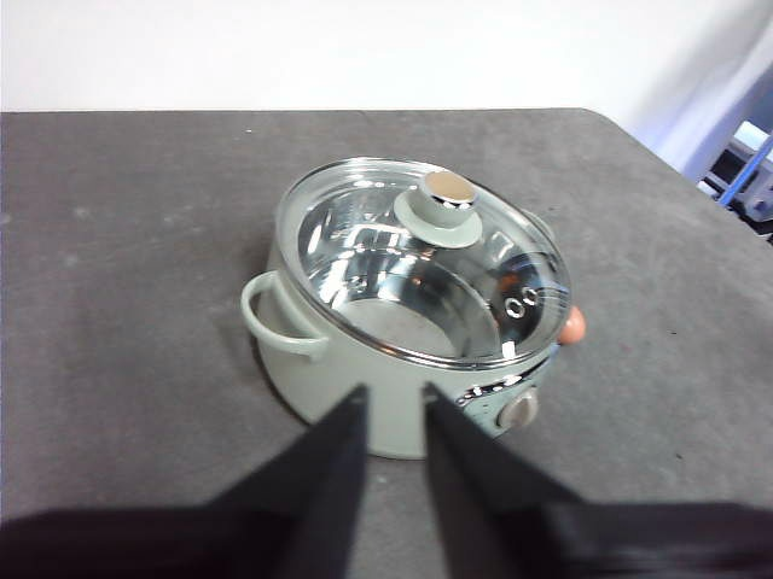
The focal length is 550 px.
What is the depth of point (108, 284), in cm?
49.6
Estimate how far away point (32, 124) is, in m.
0.63
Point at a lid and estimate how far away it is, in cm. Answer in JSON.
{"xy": [428, 268], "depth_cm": 54.5}
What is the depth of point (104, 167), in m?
0.61
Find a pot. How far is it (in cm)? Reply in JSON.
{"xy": [406, 280], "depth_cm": 55.5}
